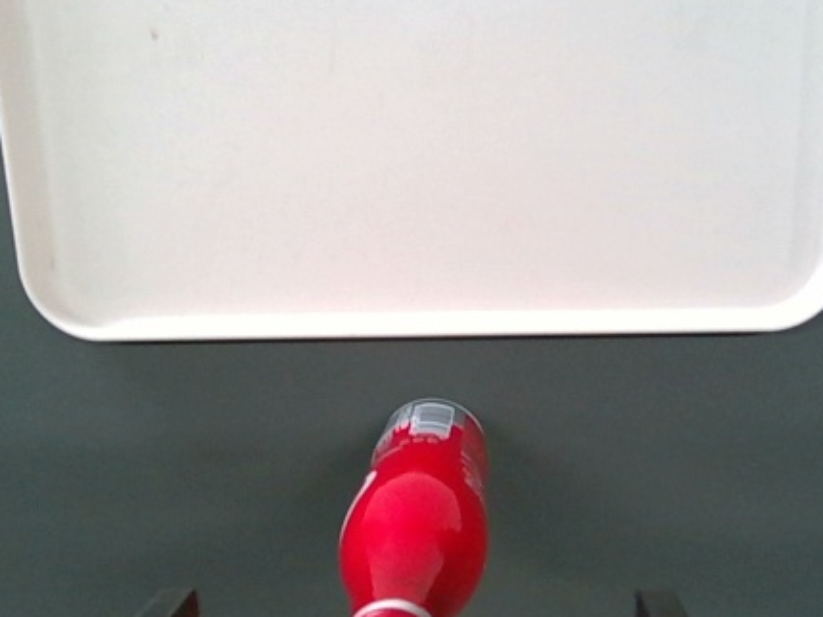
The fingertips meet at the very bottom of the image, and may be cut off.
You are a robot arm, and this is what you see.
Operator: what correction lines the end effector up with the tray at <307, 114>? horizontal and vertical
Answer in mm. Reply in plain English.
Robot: Approximately 58 mm left and 136 mm up.
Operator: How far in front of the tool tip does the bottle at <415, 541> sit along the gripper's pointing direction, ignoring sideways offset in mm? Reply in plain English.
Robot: The bottle at <415, 541>: 81 mm.
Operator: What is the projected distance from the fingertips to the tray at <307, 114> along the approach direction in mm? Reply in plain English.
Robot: Around 195 mm forward.
